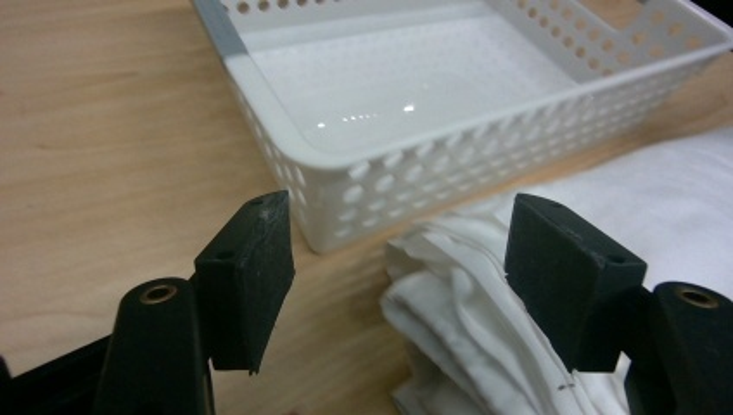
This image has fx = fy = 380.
I'm trying to figure out if point <184, 236> or the basket at <415, 165> is closer to the camera. Which?

That would be the basket at <415, 165>.

Tell me the distance from the viewpoint to point <334, 315>.

6.9 in, roughly.

Compared with point <714, 338>, is point <630, 35> closer to the camera? Yes or no?

no

Which is further into the scene, point <232, 343> or point <289, 325>?

Point <289, 325> is more distant.

What's the depth of point <453, 64> in this frame?

Roughly 11.9 in from the viewpoint.

